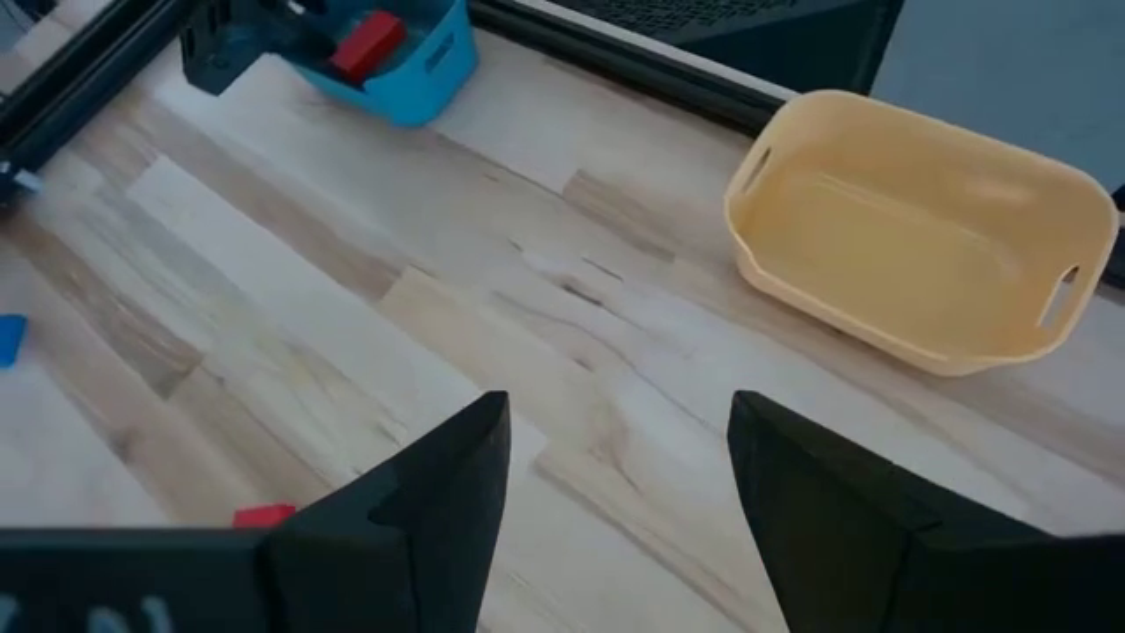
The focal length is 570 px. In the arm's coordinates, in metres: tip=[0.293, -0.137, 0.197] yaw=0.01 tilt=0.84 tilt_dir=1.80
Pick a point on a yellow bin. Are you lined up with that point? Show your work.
Yellow bin: pixel (914, 231)
Where the gripper would land if lowered straight down: (681, 527)
Gap right in the image ≈ 0.141 m
Gap up in the image ≈ 0.150 m
Image right, in the arm's axes = (cos(yaw), sin(yaw)) = (cos(0.01), sin(0.01)) = (1.000, 0.010)
Image up, in the arm's axes = (-sin(yaw), cos(yaw)) = (-0.010, 1.000)
Move = gap right * image right + gap up * image up = 0.141 * (1.000, 0.010) + 0.150 * (-0.010, 1.000) = (0.139, 0.151) m
Target = tip + move = (0.293, -0.137) + (0.139, 0.151) = (0.432, 0.014) m
Length of the move = sqrt(0.139^2 + 0.151^2) = 0.205 m
Lined up (within 0.02 m)? 0.205 >= 0.02, so no
